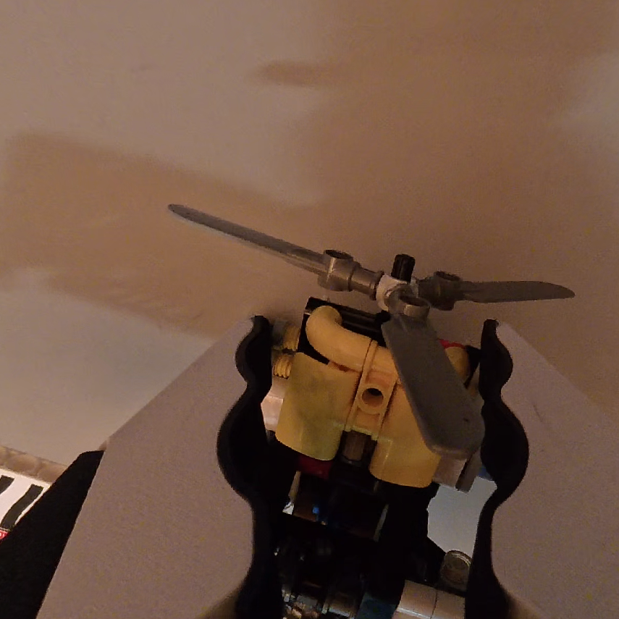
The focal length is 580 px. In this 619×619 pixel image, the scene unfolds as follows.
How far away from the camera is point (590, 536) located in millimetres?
71

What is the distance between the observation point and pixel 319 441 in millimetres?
134

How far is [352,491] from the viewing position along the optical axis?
13.8 centimetres

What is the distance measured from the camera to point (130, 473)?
0.09 m

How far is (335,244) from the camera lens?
22.5 centimetres

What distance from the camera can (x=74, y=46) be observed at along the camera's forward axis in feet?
0.79

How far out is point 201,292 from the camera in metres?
0.23

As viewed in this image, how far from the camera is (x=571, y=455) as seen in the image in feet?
0.28

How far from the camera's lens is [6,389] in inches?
9.70
